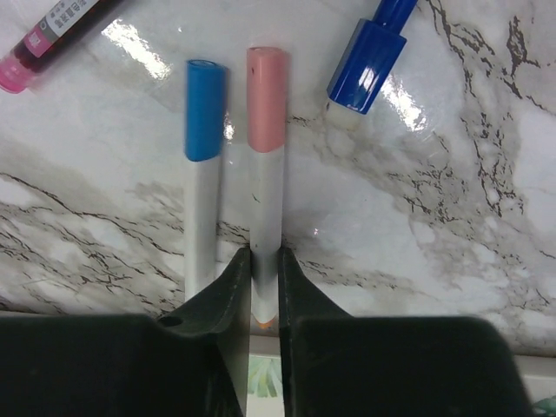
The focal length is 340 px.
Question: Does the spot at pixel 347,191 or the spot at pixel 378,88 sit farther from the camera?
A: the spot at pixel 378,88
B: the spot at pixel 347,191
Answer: B

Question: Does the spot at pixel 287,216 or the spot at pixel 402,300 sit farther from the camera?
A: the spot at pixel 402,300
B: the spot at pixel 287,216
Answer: A

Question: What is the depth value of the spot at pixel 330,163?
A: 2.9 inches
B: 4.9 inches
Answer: B

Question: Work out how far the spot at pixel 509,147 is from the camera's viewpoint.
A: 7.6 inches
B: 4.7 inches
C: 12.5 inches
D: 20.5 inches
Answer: B

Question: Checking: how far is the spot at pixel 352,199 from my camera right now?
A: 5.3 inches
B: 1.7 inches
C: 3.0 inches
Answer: A

